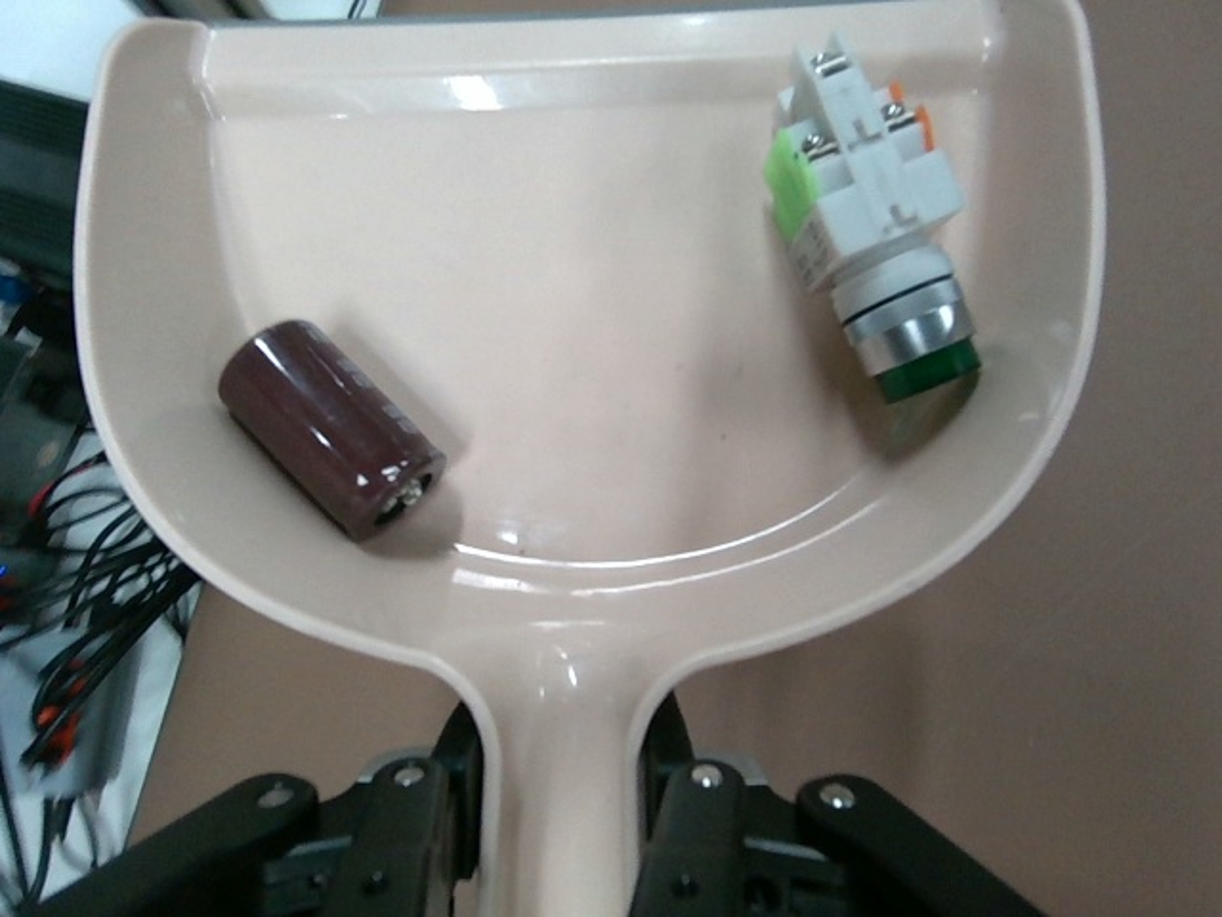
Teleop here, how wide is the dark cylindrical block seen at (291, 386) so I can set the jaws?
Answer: Approx. 1.3 inches.
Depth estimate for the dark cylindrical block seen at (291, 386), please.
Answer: Approx. 7.5 inches.
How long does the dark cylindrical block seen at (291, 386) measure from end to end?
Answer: Approx. 2.3 inches.
